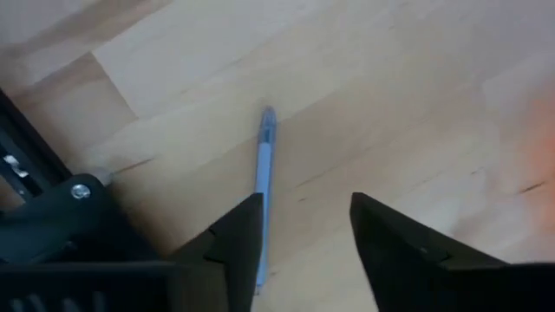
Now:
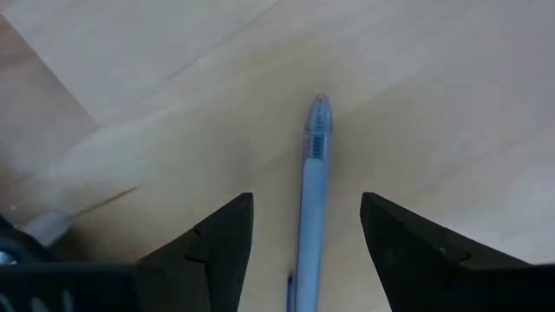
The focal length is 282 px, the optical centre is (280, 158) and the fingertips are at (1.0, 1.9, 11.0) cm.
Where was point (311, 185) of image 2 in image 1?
[262, 159]
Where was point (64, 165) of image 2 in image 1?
[111, 141]
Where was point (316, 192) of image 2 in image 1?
[265, 164]
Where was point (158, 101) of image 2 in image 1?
[173, 105]
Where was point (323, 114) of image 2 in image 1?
[270, 117]
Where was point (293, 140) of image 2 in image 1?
[253, 132]
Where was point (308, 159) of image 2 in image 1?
[261, 144]
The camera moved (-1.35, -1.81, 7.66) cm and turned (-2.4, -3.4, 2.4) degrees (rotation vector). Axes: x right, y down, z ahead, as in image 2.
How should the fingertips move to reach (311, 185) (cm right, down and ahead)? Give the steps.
Match in image 1: (262, 159)
Lens distortion: small
With the camera's turn undone = (262, 159) rotated by (2.4, 3.4, -2.4) degrees = (279, 148)
Shift in y = 148 - 185 = -37 px
Pixels from centre = 148 - 158 = -10 px
Depth = (focal length · move down - pixels from centre · move ahead) / shift = (282 · (-1.81) - (-10) · 7.66) / (-37) = (-510.42 - (-76.6)) / (-37) = -433.82 / (-37) = 11.7 cm
Right of the camera = (x - centre x) · depth / focal length = (311 - 280) · 11.7 / 282 = 1.3 cm
Down from the camera = (y - centre y) · depth / focal length = (185 - 158) · 11.7 / 282 = 1.1 cm
Offset = (right, down, depth) - fingertips = (1.3, 1.1, 11.7) - (1.0, 1.9, 11.0) = (0.3, -0.8, 0.7) cm
Would the fingertips close on that exact spot? maybe
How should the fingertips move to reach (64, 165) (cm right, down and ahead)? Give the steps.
Match in image 1: (111, 141)
Lens distortion: small
With the camera's turn undone = (111, 141) rotated by (2.4, 3.4, -2.4) degrees = (132, 136)
Shift in x = 132 - 64 = 68 px
Pixels from centre = 132 - 280 = -148 px
Depth = (focal length · move right - pixels from centre · move ahead) / shift = (282 · (-1.35) - (-148) · 7.66) / 68 = (-380.7 - (-1133.68)) / 68 = 752.98 / 68 = 11.1 cm
Right of the camera = (x - centre x) · depth / focal length = (64 - 280) · 11.1 / 282 = -8.5 cm
Down from the camera = (y - centre y) · depth / focal length = (165 - 158) · 11.1 / 282 = 0.3 cm
Offset = (right, down, depth) - fingertips = (-8.5, 0.3, 11.1) - (1.0, 1.9, 11.0) = (-9.5, -1.6, 0.1) cm
Would the fingertips close on that exact spot? no
